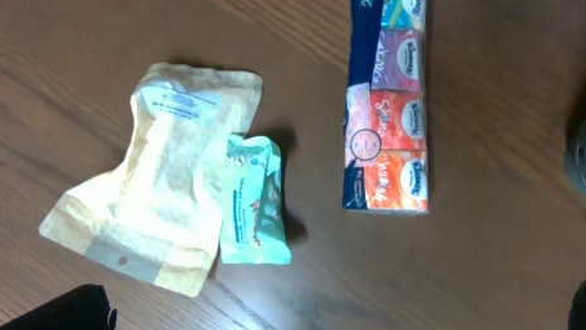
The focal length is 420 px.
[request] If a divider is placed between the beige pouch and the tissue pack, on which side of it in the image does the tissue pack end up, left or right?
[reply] Right
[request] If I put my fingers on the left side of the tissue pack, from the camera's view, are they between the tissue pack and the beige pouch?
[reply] Yes
